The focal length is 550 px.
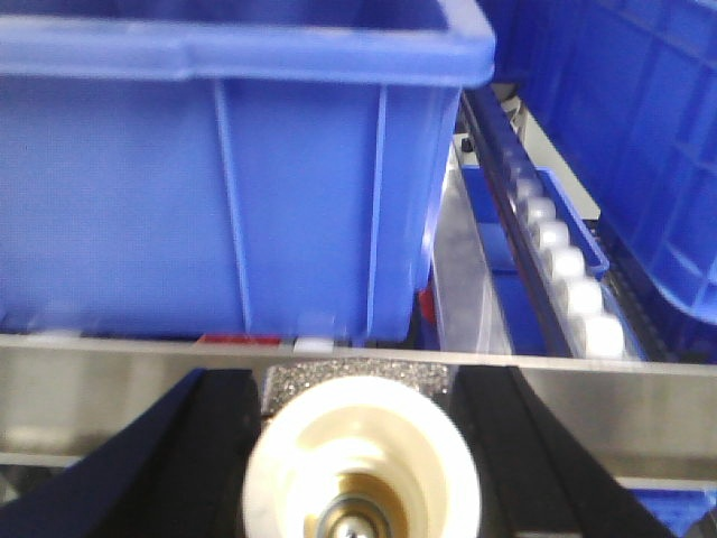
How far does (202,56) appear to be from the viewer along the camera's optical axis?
0.211 m

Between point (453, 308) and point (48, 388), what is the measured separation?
0.772 ft

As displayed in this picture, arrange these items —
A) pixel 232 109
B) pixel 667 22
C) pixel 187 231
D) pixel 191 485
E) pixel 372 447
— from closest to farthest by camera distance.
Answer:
1. pixel 191 485
2. pixel 372 447
3. pixel 232 109
4. pixel 187 231
5. pixel 667 22

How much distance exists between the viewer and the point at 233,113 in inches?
9.24

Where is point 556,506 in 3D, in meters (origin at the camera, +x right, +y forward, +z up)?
(0.027, 0.073, -0.034)

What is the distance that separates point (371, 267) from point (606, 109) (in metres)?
0.258

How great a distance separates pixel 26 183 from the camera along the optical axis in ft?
0.848

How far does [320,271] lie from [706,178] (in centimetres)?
21.7

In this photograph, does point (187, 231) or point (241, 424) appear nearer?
point (241, 424)

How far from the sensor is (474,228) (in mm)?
390

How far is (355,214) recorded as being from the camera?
26.9 cm

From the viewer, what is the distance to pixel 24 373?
0.287 meters

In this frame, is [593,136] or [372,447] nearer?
[372,447]

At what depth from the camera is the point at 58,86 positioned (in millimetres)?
226

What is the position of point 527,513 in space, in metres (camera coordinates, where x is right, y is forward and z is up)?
(0.023, 0.072, -0.035)

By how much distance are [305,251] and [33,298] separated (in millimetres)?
155

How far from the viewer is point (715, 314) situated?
0.315 m

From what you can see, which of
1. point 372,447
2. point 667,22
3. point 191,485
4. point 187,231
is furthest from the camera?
point 667,22

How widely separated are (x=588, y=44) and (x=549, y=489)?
465 mm

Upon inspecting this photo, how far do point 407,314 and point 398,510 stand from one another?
0.218 meters

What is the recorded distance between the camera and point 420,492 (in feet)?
0.299

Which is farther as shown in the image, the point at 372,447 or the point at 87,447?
the point at 87,447

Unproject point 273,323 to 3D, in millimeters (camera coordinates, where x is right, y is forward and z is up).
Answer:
(-40, 315, -45)
